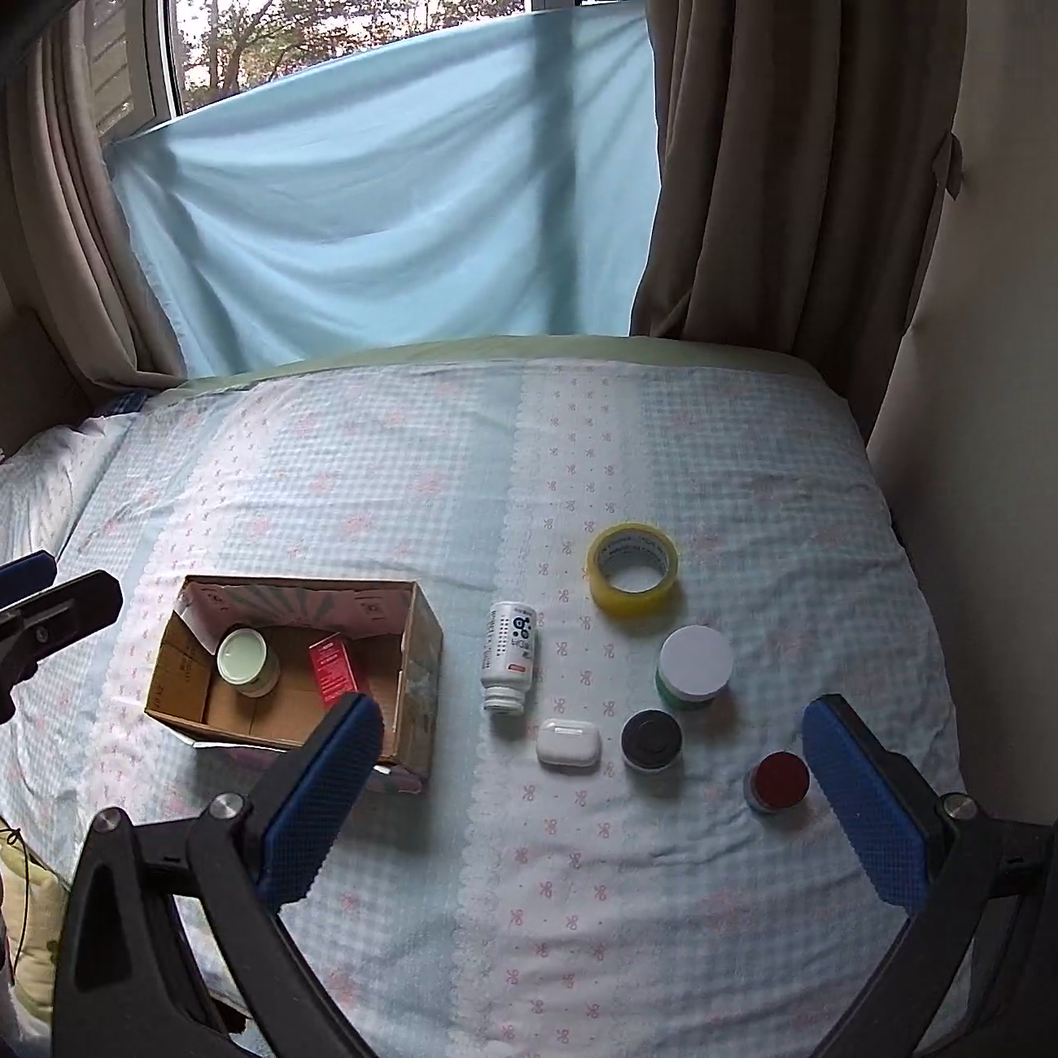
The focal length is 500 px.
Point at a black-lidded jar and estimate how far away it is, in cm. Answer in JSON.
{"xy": [653, 736], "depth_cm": 41.6}
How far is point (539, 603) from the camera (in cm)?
54.0
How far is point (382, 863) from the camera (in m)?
0.379
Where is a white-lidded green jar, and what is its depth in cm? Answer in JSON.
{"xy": [246, 662], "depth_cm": 44.8}
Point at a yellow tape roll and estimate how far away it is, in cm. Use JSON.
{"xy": [621, 541], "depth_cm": 55.5}
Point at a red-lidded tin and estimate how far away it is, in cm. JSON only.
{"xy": [780, 780], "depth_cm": 38.7}
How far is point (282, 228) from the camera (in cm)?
77.6
